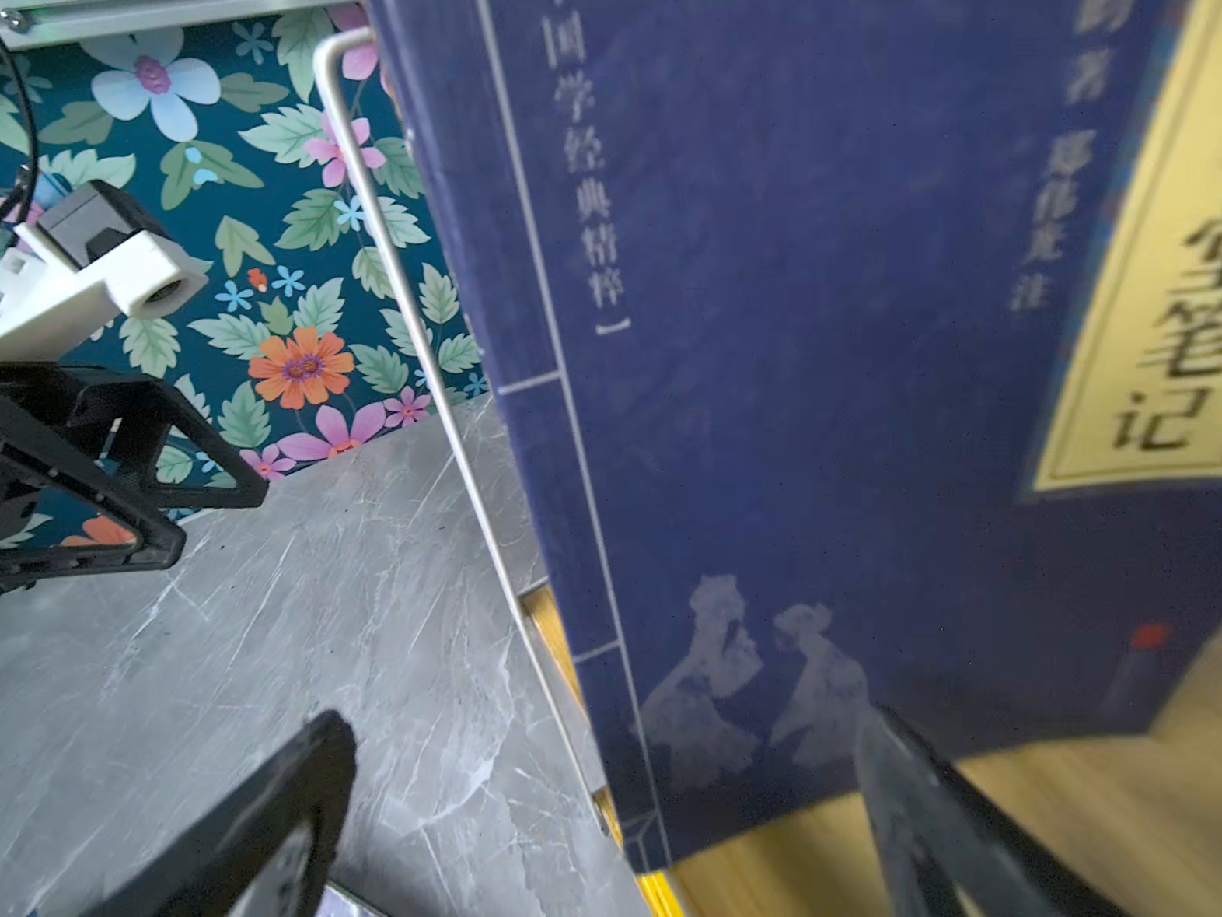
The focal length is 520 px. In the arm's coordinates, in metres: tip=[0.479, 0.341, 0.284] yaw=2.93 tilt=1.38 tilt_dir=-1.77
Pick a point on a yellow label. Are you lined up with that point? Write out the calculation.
Yellow label: pixel (1193, 344)
Spot straight below the gripper: (595, 756)
Error right in the image ≈ 0.097 m
Error up in the image ≈ 0.027 m
Image right, in the arm's axes = (cos(yaw), sin(yaw)) = (cos(2.93), sin(2.93)) = (-0.978, 0.210)
Image up, in the arm's axes = (-sin(yaw), cos(yaw)) = (-0.210, -0.978)
Move = error right × image right + error up × image up = 0.097 × (-0.978, 0.210) + 0.027 × (-0.210, -0.978) = (-0.101, -0.006) m
Goal = tip + move = (0.479, 0.341) + (-0.101, -0.006) = (0.378, 0.335) m
Length of the move = √((-0.101)² + (-0.006)²) = 0.101 m
Lined up (within 0.02 m)? 0.101 ≥ 0.02, so no
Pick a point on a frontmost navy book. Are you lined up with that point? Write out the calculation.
Frontmost navy book: pixel (877, 253)
Spot straight below the gripper: (595, 756)
Error right in the image ≈ 0.045 m
Error up in the image ≈ 0.029 m
Image right, in the arm's axes = (cos(yaw), sin(yaw)) = (cos(2.93), sin(2.93)) = (-0.978, 0.210)
Image up, in the arm's axes = (-sin(yaw), cos(yaw)) = (-0.210, -0.978)
Move = error right × image right + error up × image up = 0.045 × (-0.978, 0.210) + 0.029 × (-0.210, -0.978) = (-0.050, -0.019) m
Goal = tip + move = (0.479, 0.341) + (-0.050, -0.019) = (0.429, 0.322) m
Length of the move = √((-0.050)² + (-0.019)²) = 0.053 m
Lined up (within 0.02 m)? 0.053 ≥ 0.02, so no
